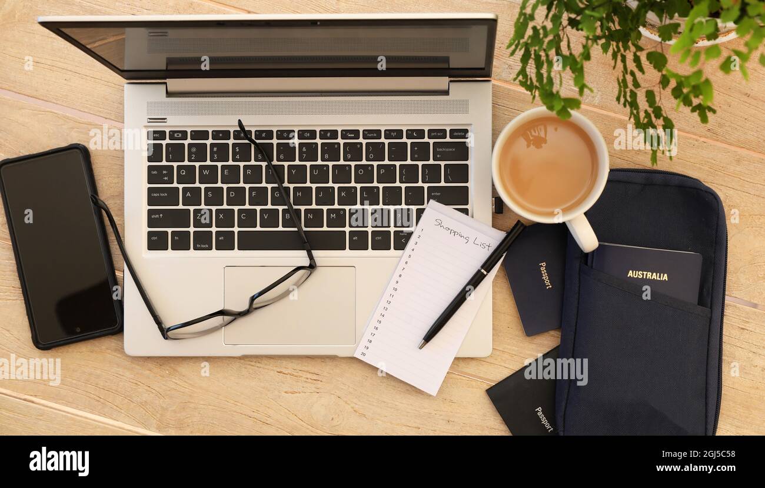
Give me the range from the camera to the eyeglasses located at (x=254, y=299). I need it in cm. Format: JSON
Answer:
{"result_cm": 54.6}
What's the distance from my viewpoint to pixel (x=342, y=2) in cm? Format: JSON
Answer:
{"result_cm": 59.2}
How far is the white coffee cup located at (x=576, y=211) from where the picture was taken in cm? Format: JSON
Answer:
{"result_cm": 50.2}
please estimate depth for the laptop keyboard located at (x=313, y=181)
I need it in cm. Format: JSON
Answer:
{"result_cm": 55.7}
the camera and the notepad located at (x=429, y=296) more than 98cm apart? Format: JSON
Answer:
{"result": false}
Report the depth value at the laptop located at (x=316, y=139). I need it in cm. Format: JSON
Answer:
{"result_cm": 55.8}
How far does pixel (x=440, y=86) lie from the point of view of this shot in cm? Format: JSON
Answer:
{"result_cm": 54.8}
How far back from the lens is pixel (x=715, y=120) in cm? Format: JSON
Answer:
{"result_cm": 58.1}
